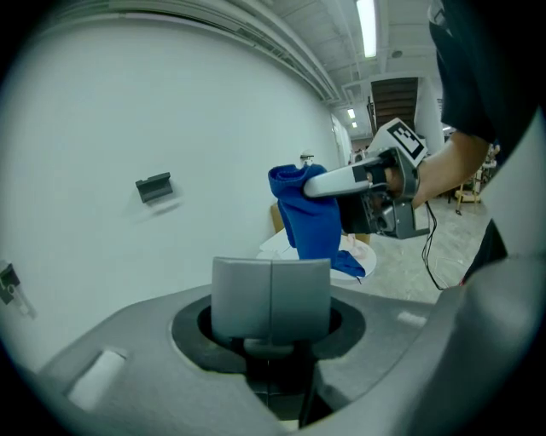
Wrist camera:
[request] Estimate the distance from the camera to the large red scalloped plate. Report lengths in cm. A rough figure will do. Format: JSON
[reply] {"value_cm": null}
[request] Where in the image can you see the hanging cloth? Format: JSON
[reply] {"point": [308, 220]}
